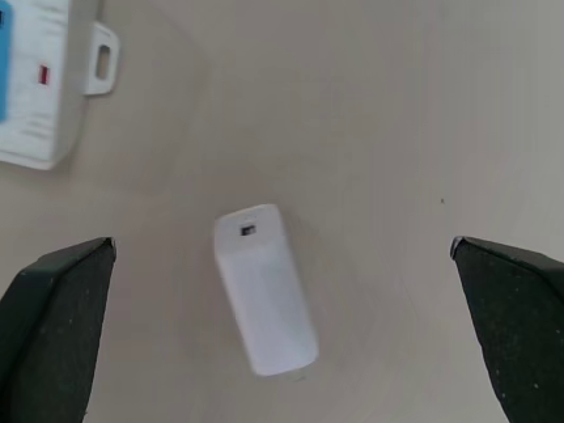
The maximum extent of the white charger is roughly 58 mm.
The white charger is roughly 24 mm across.
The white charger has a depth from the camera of 169 mm.
